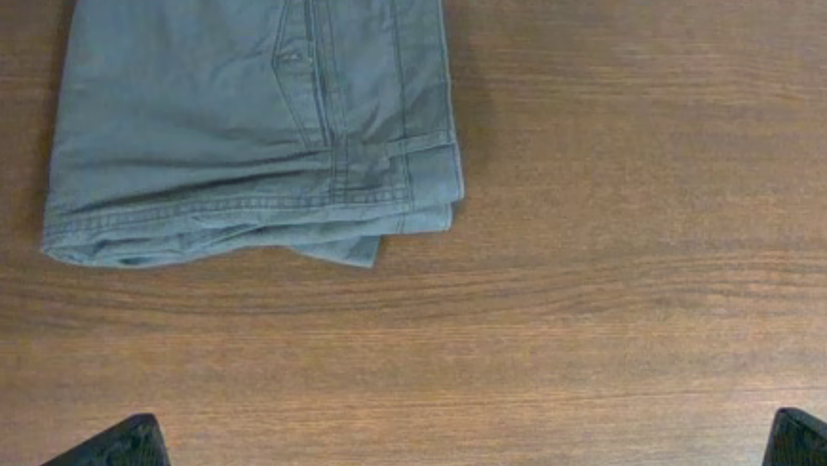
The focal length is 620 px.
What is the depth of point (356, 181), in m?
0.42
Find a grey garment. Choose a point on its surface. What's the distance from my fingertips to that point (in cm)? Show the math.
Where the fingertips would meet: pixel (466, 446), depth ≈ 9.5 cm
Grey garment: pixel (255, 118), depth ≈ 44.0 cm
Ahead = object depth − fingertip depth = 44.0 − 9.5 = 34.5 cm
Right of the fingertips ≈ -15.4 cm
Down from the fingertips ≈ -11.1 cm
Distance = √(ahead² + right² + down²) = √(34.5² + (-15.4)² + (-11.1)²) = 39.4 cm
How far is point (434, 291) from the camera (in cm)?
45.5
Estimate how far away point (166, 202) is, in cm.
40.5
